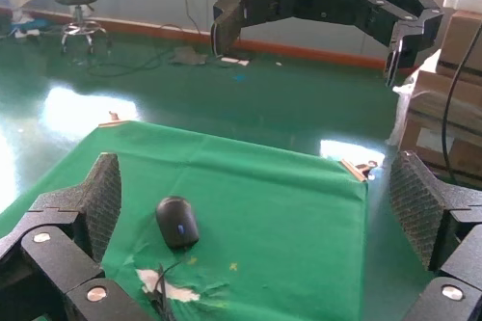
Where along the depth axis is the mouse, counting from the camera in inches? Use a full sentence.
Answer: The depth at the mouse is 25.6 inches.
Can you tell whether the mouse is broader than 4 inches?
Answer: Nope.
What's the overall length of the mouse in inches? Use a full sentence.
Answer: The real-world length of the mouse comes to approximately 3.3 inches.
